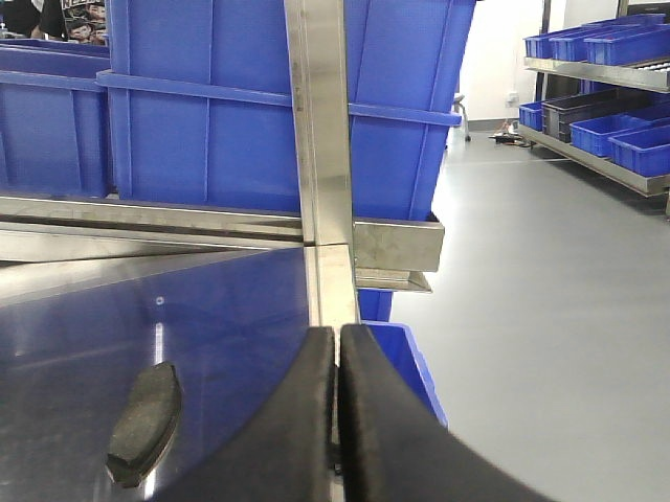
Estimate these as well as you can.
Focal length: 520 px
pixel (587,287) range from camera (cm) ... 225
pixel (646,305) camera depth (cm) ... 209
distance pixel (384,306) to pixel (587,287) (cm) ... 145
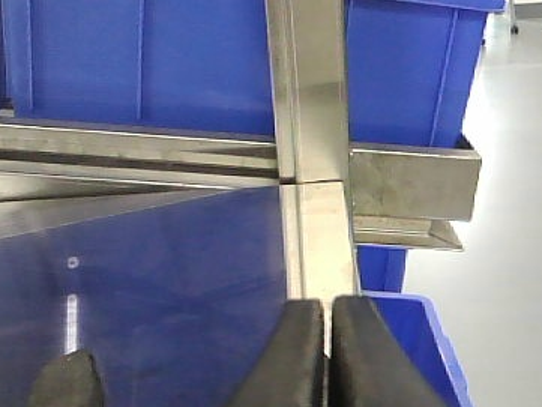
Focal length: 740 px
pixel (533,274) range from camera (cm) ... 208
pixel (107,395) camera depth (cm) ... 40
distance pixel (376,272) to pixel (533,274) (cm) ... 115
